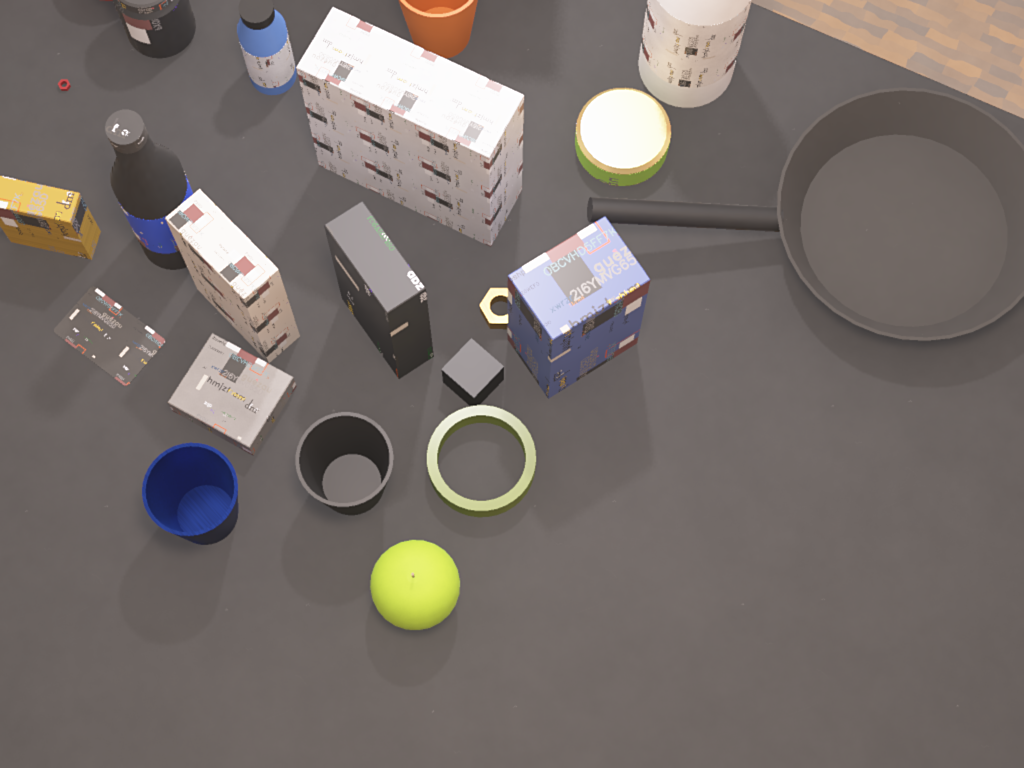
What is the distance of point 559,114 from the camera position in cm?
169.3

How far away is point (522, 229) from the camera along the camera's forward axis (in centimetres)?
165.9

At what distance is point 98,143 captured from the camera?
5.521 feet

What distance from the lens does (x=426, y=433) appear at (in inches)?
63.03

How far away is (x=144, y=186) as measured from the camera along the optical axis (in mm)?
1493

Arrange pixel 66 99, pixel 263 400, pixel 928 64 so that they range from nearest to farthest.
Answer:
pixel 263 400, pixel 66 99, pixel 928 64

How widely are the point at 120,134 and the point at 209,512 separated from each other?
338 millimetres

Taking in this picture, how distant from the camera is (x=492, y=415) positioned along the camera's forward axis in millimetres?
1581

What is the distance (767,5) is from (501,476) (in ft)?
3.54

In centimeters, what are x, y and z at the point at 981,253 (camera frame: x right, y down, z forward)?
(42.0, -11.7, 164.9)

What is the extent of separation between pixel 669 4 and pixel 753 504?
42.9cm

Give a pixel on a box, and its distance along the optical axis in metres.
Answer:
[413,126], 1.487 metres

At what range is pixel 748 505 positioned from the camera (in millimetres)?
1582

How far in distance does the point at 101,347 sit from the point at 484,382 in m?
0.34

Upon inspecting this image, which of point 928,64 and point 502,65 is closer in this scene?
point 502,65

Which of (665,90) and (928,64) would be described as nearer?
(665,90)

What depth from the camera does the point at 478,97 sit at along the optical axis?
1.49 metres

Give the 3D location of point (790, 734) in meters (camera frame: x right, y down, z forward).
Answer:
(0.230, 0.290, 1.524)

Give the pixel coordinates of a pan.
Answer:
(888, 213)
